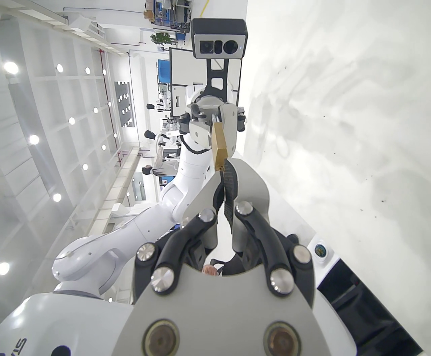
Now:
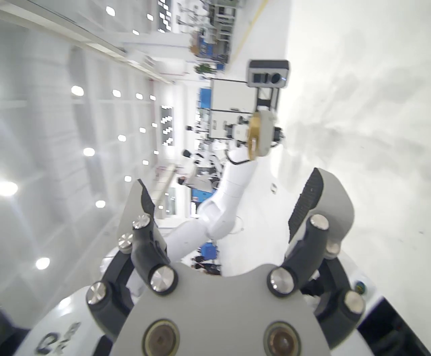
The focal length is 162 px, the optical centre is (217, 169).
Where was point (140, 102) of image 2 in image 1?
[90, 78]
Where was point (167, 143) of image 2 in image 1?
[126, 124]
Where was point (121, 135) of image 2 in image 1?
[71, 117]
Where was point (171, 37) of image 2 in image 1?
[122, 1]
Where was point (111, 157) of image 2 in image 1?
[62, 143]
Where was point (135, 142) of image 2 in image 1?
[89, 125]
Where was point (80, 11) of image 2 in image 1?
out of view
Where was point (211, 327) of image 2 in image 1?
on the gripper
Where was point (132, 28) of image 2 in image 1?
out of view
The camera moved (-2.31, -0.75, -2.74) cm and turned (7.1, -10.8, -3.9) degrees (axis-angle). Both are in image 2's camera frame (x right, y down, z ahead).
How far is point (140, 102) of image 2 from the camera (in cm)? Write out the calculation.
Same point in image 1: (90, 78)
Lens distortion: too large to triangulate
Depth ≈ 519.6 cm
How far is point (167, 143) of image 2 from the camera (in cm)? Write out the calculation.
Same point in image 1: (126, 124)
Lens distortion: small
Corrected for the turn = (126, 124) rotated by (-7.1, 10.8, 3.9) degrees = (167, 143)
Parallax in x = 167 - 167 = 0 px, too small to triangulate
Depth ≈ 607.0 cm
